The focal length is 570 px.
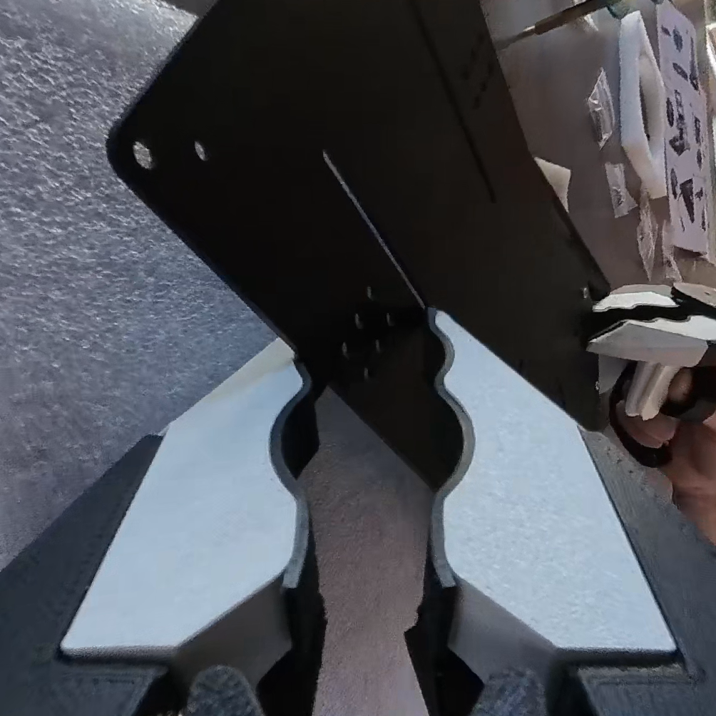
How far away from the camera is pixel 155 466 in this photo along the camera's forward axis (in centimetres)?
9.0

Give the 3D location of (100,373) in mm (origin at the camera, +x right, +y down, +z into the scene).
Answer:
(-48, 3, 110)

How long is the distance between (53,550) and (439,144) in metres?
0.146

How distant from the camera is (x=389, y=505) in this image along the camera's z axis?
17.8cm

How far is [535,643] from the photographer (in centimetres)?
6.2

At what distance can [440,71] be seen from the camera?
0.172 m

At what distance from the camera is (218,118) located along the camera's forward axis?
105 mm

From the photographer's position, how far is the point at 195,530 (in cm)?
7.8

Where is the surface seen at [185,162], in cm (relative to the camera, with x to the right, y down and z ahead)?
(-2.9, -3.3, 9.9)

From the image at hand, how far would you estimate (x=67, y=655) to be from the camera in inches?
2.53

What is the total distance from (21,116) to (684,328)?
0.303 m

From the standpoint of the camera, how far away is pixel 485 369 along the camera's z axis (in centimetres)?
10.9

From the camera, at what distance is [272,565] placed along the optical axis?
0.073 meters

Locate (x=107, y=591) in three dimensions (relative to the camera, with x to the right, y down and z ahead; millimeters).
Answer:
(-30, 29, 71)
